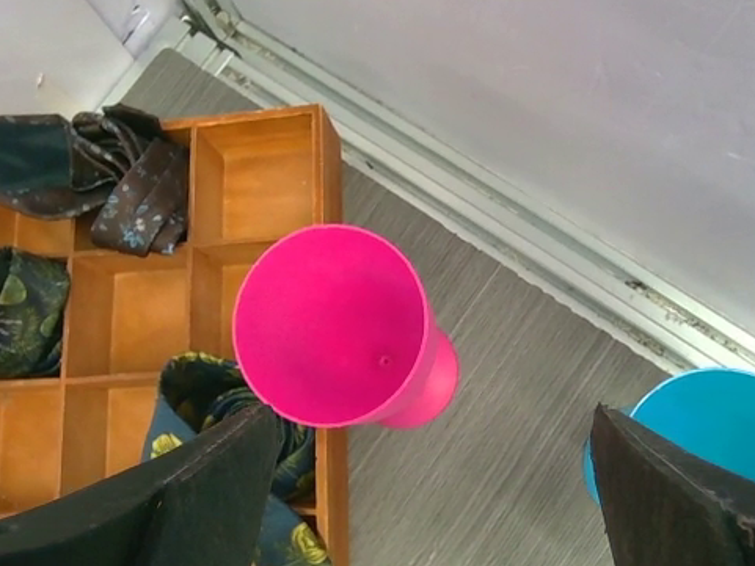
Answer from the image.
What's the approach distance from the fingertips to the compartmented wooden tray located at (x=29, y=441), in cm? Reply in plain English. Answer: The remaining forward travel before the fingers are even with the compartmented wooden tray located at (x=29, y=441) is 14.2 cm.
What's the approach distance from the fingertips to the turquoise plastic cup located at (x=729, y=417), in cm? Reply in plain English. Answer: The remaining forward travel before the fingers are even with the turquoise plastic cup located at (x=729, y=417) is 6.1 cm.
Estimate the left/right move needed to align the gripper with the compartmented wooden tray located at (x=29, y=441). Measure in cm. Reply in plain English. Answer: Taken left-right from the claw, the compartmented wooden tray located at (x=29, y=441) is located 28.6 cm left.
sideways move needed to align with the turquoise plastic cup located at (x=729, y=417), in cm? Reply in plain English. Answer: The off-center distance of the turquoise plastic cup located at (x=729, y=417) from the gripper centerline is 12.3 cm right.
